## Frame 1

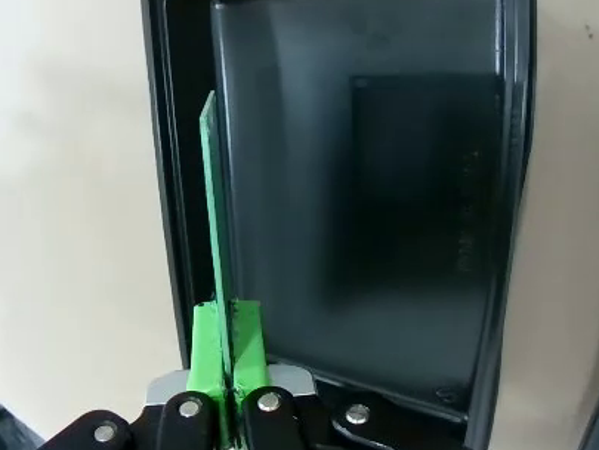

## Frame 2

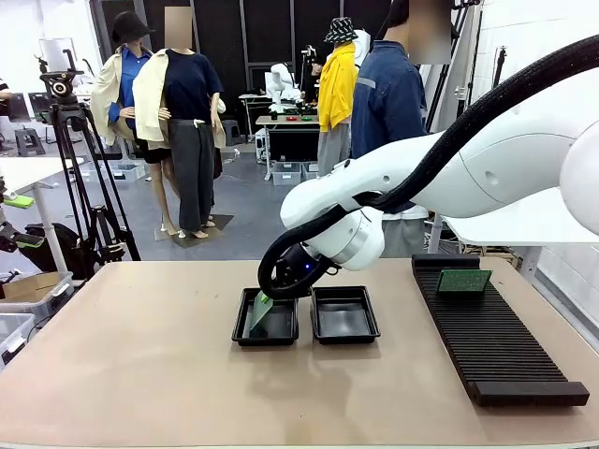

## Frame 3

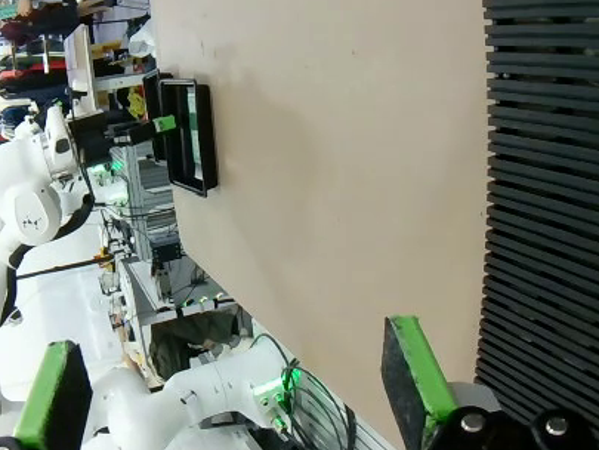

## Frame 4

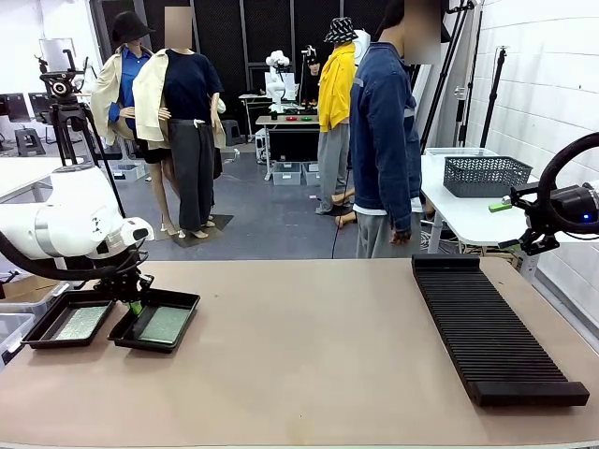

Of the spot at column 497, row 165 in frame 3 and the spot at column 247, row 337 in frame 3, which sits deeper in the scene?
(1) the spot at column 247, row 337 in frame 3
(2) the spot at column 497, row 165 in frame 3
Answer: (1)
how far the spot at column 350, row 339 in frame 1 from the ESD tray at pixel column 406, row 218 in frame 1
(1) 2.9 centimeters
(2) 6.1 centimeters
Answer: (2)
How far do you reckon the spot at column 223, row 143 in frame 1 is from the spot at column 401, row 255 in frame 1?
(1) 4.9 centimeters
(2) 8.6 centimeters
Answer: (2)
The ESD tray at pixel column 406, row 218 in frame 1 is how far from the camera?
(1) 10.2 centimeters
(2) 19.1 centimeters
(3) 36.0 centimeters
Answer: (2)
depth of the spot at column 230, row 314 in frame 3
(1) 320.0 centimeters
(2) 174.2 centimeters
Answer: (1)
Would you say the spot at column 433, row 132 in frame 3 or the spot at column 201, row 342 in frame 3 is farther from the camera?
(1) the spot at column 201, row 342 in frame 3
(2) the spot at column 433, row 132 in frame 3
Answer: (1)
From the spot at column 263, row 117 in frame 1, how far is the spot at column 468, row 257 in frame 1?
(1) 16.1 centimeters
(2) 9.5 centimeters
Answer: (2)
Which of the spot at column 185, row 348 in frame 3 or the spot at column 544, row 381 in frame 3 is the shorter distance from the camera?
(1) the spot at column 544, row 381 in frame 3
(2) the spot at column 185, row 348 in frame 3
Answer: (1)
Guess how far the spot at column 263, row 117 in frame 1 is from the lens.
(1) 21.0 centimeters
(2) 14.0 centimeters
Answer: (1)
